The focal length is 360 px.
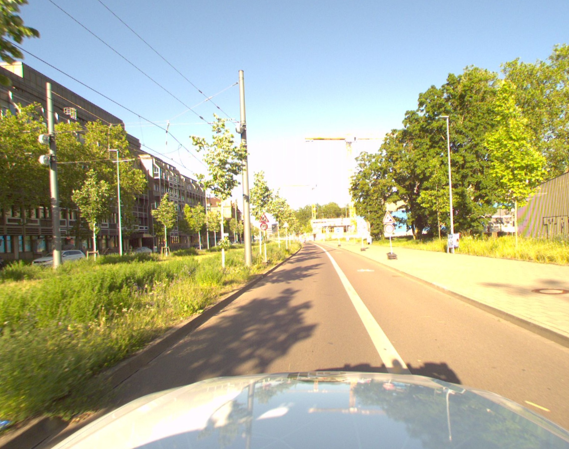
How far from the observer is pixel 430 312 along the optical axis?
6.84m

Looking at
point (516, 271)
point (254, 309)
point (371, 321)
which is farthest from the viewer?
point (516, 271)

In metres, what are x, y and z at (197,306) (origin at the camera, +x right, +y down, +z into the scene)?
(-1.59, 1.52, 6.76)

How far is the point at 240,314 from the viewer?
7.40 m

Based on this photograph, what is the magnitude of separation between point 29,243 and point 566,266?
5593cm

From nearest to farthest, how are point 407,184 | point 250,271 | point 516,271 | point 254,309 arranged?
point 254,309, point 516,271, point 250,271, point 407,184

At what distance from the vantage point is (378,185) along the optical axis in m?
46.5

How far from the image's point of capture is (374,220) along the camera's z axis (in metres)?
52.0

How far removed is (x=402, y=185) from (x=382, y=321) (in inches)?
1886

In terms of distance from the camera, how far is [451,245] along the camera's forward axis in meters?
22.3

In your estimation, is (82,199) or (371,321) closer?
(371,321)

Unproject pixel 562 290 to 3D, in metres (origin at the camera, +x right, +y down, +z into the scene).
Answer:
(6.36, 1.48, 7.66)

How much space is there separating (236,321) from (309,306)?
5.96ft

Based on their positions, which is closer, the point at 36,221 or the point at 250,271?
the point at 250,271

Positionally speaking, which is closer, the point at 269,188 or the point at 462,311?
the point at 462,311

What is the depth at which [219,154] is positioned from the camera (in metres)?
13.1

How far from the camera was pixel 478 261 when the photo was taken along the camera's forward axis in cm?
1571

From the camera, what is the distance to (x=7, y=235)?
145ft

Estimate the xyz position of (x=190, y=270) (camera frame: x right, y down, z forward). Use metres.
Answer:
(-3.02, 1.50, 11.93)

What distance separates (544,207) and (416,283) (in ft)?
72.9

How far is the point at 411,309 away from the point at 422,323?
118 centimetres

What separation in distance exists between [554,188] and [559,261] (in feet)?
53.6

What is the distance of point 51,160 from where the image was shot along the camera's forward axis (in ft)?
133
